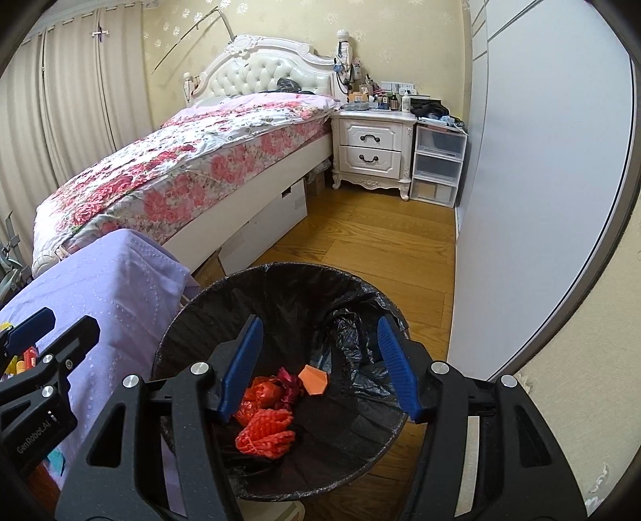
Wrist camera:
Operator: Depth check: which is nearer the camera, the spot at pixel column 153, row 319 or the spot at pixel column 478, row 268?
Robot: In the depth comparison of the spot at pixel column 153, row 319 and the spot at pixel column 478, row 268, the closer one is the spot at pixel column 153, row 319.
Operator: In terms of depth, which comes first from the camera: the red plastic bag seen at column 261, row 395 or the spot at pixel column 404, row 200?
Robot: Measured from the camera, the closer of the red plastic bag seen at column 261, row 395 and the spot at pixel column 404, row 200 is the red plastic bag seen at column 261, row 395.
Operator: Is the spot at pixel column 290, row 251 further away from the camera than the black-lined trash bin seen at column 281, row 281? Return a boolean.
Robot: True
Operator: Which is nearer to us in this shot, the spot at pixel column 125, row 281 or the spot at pixel column 416, row 68?
Robot: Checking the spot at pixel column 125, row 281 against the spot at pixel column 416, row 68, the one with less depth is the spot at pixel column 125, row 281.
Operator: please estimate depth for the spot at pixel column 519, row 208
Use m.
Robot: The camera is separated from the spot at pixel column 519, row 208 by 0.396 m.
